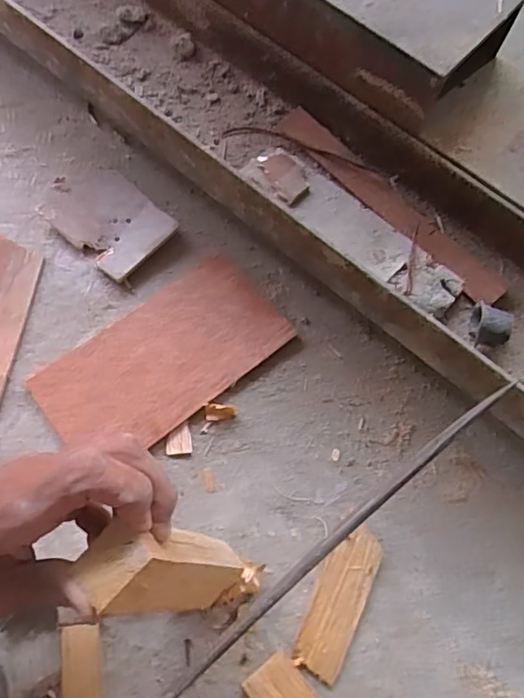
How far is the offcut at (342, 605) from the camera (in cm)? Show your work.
Edge pixels: (366, 525), (312, 674)
Physical size ≈ 11.2 cm
Apparent size = √((366 − 312)² + (674 − 525)²) = 158 px
Focal length ≈ 560 px
Distance = focal length × physical size ÷ apparent size = 560 × 11.2 ÷ 158 = 39.7 cm
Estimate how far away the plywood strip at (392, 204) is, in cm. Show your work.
Edge pixels: (284, 117), (499, 298)
Physical size ≈ 23.0 cm
Apparent size = √((499 − 284)² + (298 − 117)²) = 281 px
Distance = focal length × physical size ÷ apparent size = 560 × 23.0 ÷ 281 = 45.8 cm
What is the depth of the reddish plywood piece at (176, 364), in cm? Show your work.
Edge pixels: (56, 434), (264, 296)
Physical size ≈ 19.9 cm
Apparent size = √((264 − 56)² + (434 − 296)²) = 250 px
Distance = focal length × physical size ÷ apparent size = 560 × 19.9 ÷ 250 = 44.6 cm
